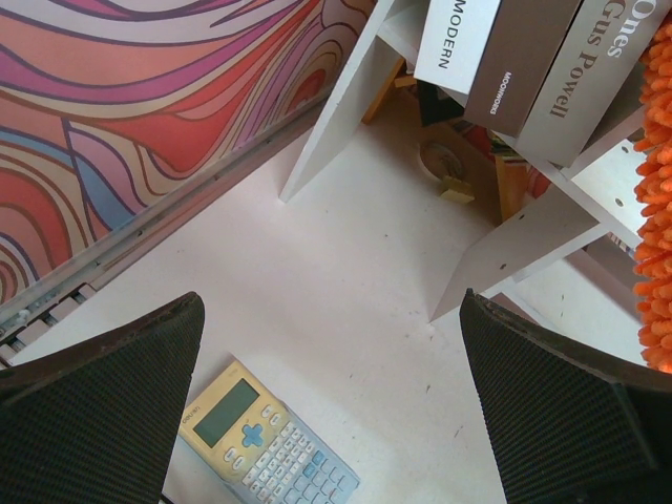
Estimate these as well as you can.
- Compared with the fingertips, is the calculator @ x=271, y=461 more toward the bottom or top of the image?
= Bottom.
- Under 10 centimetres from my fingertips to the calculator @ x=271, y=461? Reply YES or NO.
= NO.
